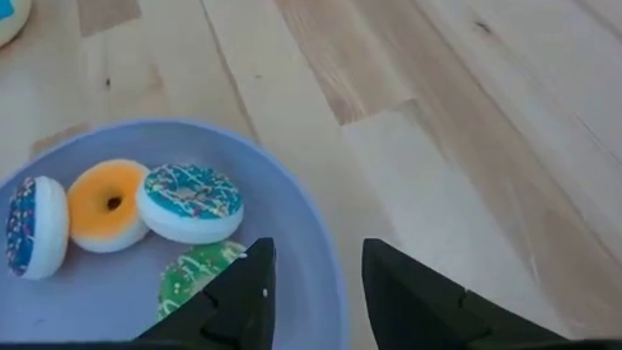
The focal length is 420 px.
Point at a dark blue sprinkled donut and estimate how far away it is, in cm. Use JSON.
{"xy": [22, 200], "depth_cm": 18.9}
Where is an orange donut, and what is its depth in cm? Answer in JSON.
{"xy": [107, 227], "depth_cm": 19.4}
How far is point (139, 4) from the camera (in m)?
0.296
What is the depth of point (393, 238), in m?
0.194
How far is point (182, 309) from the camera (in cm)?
6.9
